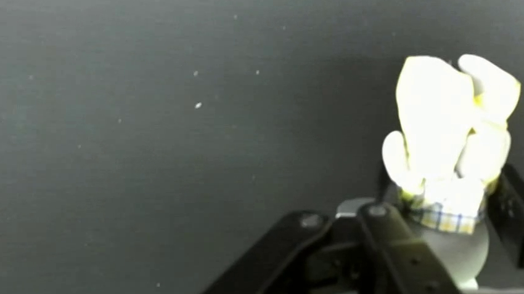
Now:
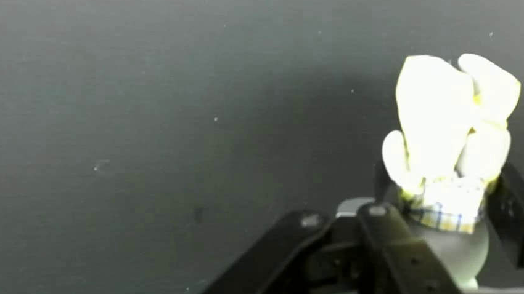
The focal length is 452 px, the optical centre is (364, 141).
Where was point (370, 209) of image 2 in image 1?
on the gripper
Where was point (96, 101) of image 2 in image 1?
[40, 267]
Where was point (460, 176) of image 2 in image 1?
moved
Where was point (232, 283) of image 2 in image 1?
on the gripper
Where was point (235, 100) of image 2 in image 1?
[176, 270]
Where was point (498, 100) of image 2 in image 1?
moved
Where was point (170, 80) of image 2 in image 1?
[112, 252]
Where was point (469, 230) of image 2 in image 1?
moved
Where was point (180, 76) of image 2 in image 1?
[121, 249]
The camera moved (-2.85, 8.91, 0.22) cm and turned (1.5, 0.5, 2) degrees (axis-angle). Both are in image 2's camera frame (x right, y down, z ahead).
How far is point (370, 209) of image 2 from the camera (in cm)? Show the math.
In image 1: it moves with the camera, so can't triangulate
Estimated depth ≈ 12.7 cm
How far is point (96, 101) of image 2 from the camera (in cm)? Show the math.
In image 1: (40, 267)
Lens distortion: small
Corrected for the turn = (40, 267) rotated by (-1.5, -0.5, -2) degrees = (36, 292)
Parallax in y = 292 − 101 = 191 px
Pixels from centre = 292 − 141 = 151 px
Depth = (focal length × move down − pixels from centre × move ahead) ÷ parallax = (452 × 8.91 − 151 × 0.22) ÷ 191 = (4027.32 − 33.22) ÷ 191 = 3994.1 ÷ 191 = 20.9 cm
